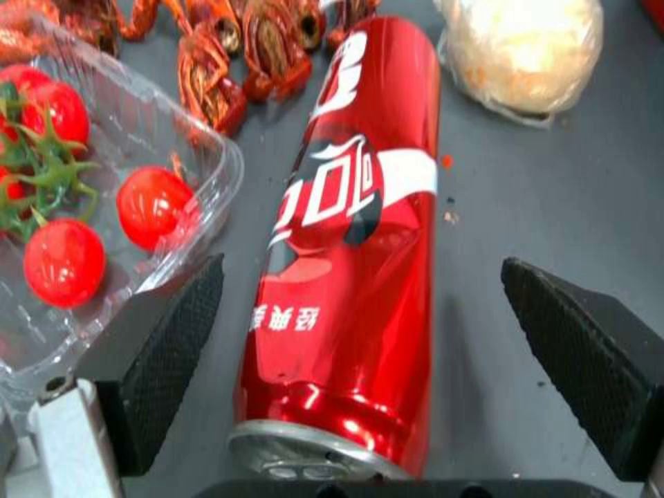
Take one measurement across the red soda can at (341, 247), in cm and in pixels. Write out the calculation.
Physical size ≈ 5.1 cm
Edges: (269, 245), (431, 251)
Size in pixels = √((431 - 269)² + (251 - 245)²) = 162 px
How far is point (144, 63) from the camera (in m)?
0.228
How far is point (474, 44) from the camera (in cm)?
18.9
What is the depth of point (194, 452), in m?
0.117
